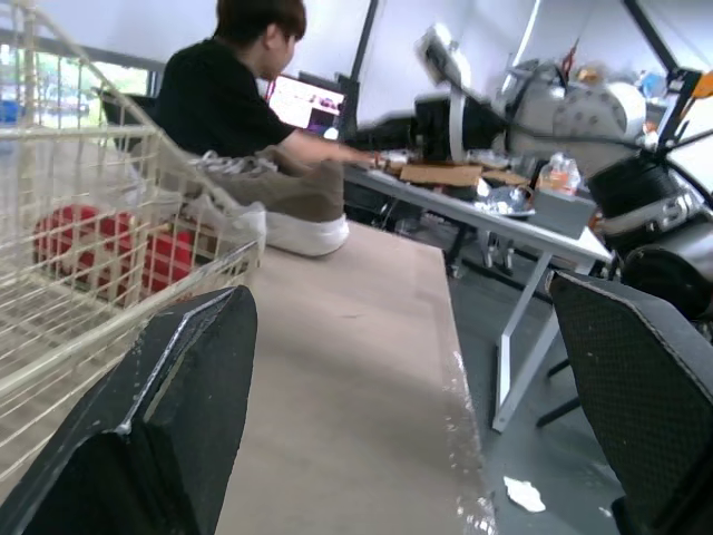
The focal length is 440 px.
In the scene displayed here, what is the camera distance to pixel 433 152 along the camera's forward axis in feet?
1.308

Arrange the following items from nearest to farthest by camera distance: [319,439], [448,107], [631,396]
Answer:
[631,396], [319,439], [448,107]

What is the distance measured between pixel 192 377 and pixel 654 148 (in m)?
0.374

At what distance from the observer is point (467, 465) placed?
272 mm

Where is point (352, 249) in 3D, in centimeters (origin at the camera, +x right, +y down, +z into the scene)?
(-0.8, -2.2, 57.2)

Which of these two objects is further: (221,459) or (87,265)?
(87,265)

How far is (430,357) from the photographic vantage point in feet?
1.234

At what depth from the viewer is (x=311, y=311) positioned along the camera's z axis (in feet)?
1.295

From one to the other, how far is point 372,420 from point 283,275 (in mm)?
200

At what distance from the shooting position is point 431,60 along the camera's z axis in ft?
1.203

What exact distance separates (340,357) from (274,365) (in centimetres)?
5.5

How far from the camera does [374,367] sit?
34.3 cm

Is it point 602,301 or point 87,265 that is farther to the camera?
point 87,265

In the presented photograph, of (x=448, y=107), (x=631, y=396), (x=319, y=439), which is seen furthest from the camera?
(x=448, y=107)

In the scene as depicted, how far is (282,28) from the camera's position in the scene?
3.291ft

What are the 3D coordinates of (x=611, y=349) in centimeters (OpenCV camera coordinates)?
(4.3, 1.4, 7.5)

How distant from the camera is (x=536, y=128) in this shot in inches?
13.94

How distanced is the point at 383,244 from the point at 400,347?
0.869 ft

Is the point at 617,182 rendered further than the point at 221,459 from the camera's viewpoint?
Yes

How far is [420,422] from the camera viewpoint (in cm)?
29.7

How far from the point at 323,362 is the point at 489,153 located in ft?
0.747

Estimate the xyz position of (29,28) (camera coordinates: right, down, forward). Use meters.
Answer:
(-0.148, -0.107, 0.199)
